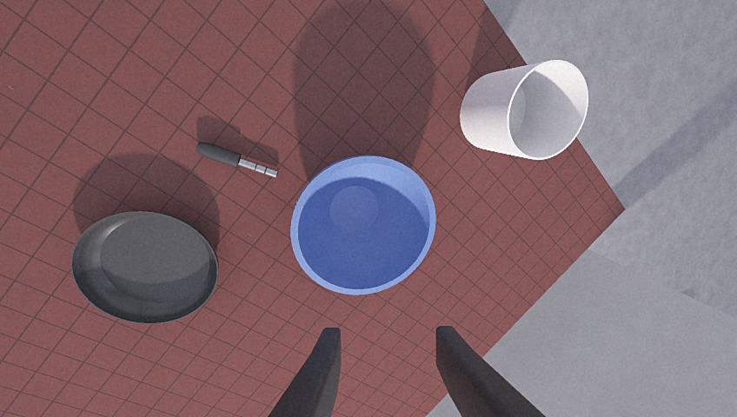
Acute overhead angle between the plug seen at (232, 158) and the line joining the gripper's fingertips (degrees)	23
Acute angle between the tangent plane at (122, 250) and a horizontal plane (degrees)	0
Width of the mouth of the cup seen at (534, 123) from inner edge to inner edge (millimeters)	65
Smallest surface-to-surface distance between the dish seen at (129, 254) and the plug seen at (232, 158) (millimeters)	49
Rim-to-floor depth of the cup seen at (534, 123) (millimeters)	60
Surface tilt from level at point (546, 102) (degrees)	90
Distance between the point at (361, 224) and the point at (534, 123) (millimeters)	178
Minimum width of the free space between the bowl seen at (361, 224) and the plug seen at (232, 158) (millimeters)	30
